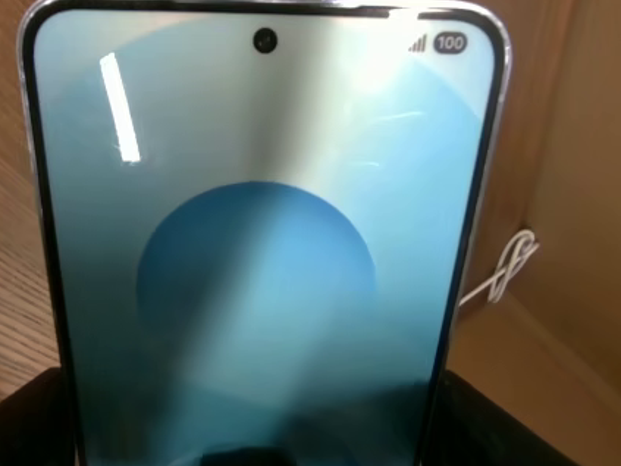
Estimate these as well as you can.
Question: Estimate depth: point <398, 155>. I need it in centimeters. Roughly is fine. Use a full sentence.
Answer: Point <398, 155> lies at roughly 8 centimeters from the camera.

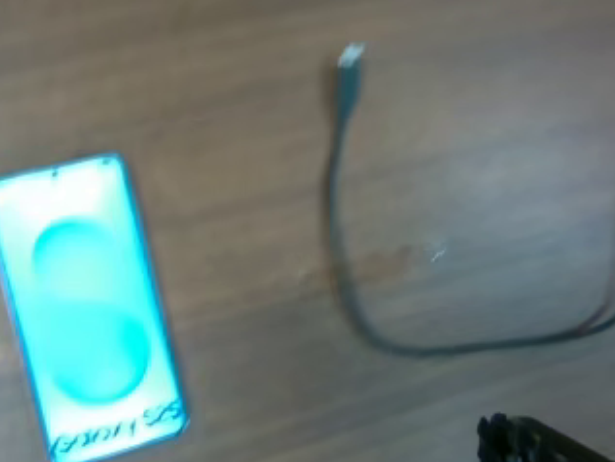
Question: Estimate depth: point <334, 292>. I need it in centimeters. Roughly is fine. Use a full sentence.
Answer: Point <334, 292> lies at roughly 35 centimeters from the camera.

